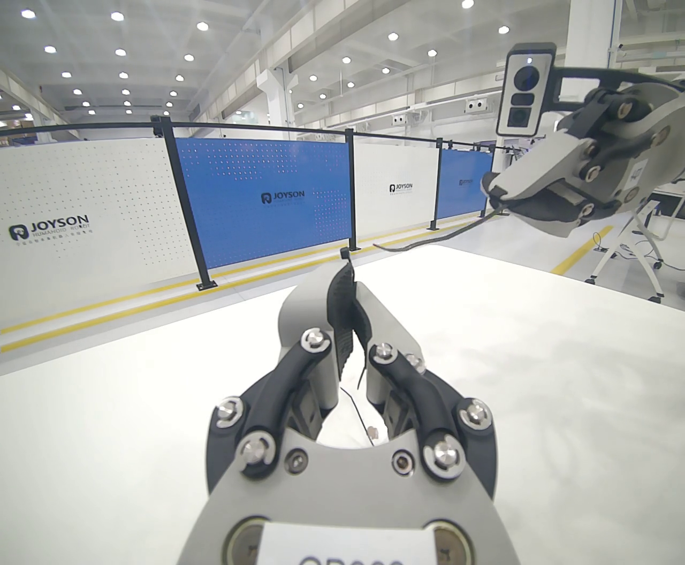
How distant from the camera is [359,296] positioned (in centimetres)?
11.7

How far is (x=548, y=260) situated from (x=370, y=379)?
9.592 feet

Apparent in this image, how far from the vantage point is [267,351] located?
1.143 ft

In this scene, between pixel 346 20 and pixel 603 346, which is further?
pixel 346 20

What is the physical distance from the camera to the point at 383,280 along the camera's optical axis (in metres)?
0.55

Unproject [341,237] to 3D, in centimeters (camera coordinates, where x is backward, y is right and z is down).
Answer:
(-261.2, -4.9, -46.2)

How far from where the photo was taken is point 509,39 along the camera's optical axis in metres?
3.84

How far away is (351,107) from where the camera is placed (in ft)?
17.91

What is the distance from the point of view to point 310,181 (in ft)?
7.12

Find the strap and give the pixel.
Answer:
[428, 241]

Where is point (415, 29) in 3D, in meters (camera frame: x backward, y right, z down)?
(-3.998, 1.133, -4.222)

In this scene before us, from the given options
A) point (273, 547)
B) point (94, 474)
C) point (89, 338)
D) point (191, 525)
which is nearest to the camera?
point (273, 547)

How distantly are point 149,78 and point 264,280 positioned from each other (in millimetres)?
5460

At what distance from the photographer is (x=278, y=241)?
7.278ft

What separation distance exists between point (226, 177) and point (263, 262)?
2.765ft

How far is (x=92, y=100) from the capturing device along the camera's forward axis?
462.9cm

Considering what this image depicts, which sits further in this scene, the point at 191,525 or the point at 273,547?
the point at 191,525

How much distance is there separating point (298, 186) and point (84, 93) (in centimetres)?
581.5
